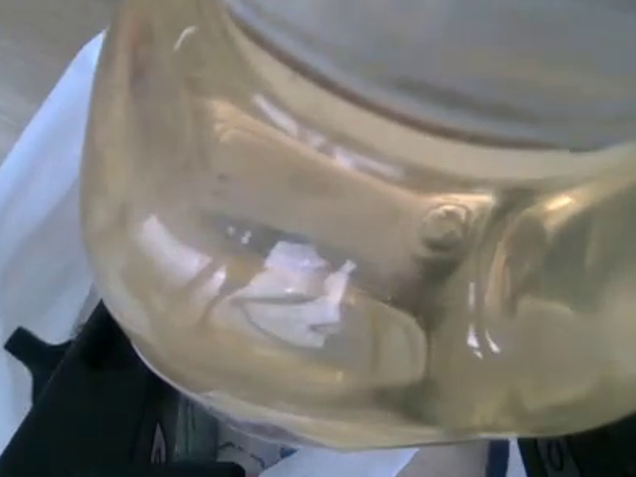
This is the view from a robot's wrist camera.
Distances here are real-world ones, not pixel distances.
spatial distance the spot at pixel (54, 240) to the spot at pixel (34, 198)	0.025 m
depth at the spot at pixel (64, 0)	0.404 m
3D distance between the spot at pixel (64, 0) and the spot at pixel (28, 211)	0.230 m
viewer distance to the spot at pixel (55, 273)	0.280 m
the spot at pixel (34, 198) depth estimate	0.266 m
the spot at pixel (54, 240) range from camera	0.278 m
